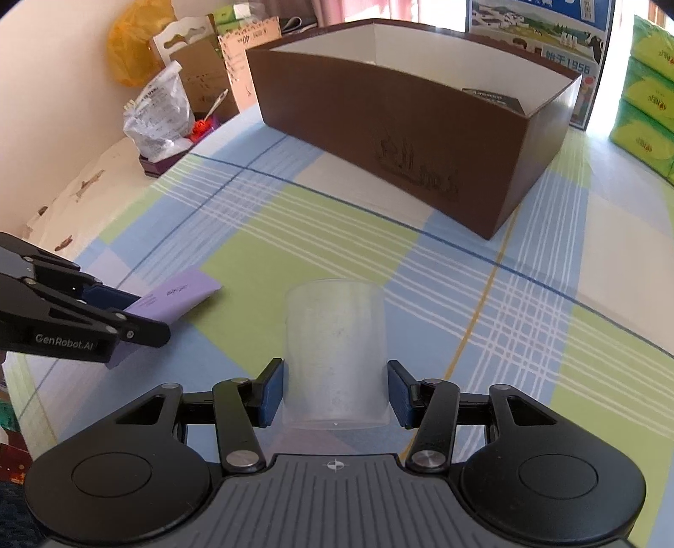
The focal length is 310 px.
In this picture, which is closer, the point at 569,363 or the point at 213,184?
the point at 569,363

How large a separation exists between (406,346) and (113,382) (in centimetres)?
23.2

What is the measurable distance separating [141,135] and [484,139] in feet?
3.57

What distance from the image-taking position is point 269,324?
0.729 feet

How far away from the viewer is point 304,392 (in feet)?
0.39

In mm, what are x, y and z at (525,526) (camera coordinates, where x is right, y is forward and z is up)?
(31, 31, -40)

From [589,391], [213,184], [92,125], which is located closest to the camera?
[589,391]

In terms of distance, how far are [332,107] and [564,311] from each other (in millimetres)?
278

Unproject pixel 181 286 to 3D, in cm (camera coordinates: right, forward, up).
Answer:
(-11.8, 22.0, -0.9)

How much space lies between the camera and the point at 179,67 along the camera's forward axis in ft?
2.66

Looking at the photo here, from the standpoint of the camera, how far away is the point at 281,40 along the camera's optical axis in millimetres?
334

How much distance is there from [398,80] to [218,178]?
0.772 feet

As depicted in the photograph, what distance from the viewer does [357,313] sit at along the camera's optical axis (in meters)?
0.14

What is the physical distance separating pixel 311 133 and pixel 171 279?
0.747ft

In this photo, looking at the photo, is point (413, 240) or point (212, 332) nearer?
point (212, 332)

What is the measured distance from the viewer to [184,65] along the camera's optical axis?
2.938ft

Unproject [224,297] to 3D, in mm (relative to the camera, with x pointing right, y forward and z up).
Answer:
(-90, 241, -18)

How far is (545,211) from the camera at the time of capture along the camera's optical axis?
261 millimetres

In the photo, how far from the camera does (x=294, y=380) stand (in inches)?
4.90

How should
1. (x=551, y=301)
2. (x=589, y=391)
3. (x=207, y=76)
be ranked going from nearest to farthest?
(x=589, y=391) < (x=551, y=301) < (x=207, y=76)

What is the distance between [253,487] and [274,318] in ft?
0.59

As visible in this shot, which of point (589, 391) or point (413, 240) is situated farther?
point (413, 240)

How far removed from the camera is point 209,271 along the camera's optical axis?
10.21 inches
